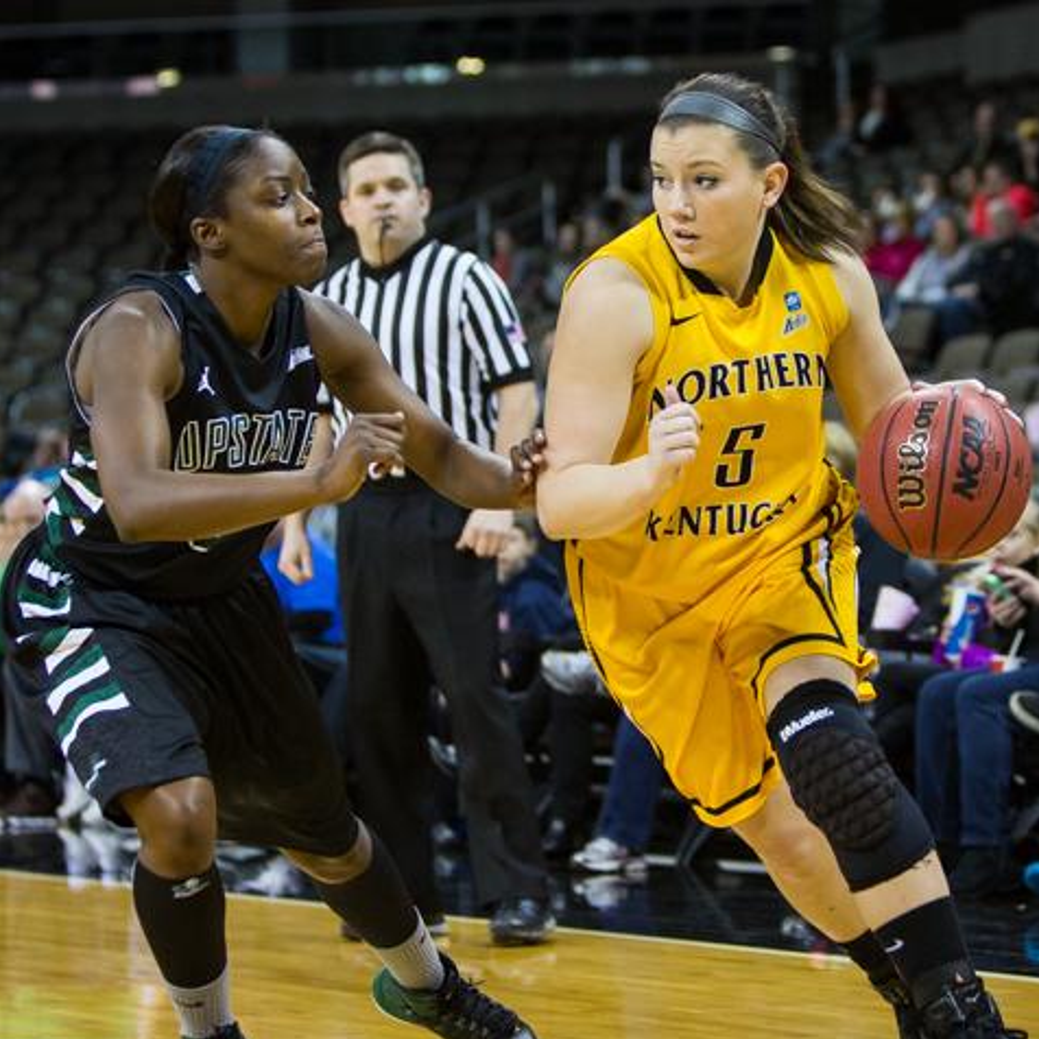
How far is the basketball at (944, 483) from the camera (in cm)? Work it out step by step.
Opposite edges: (948, 381), (948, 564)
Real size ≈ 29.1 cm
Size in the image = 564 - 381 = 183 px
Focal length ≈ 2290 px
Depth = focal length × real size / size in the image = 2290 × 29.1 / 183 = 364.1 cm
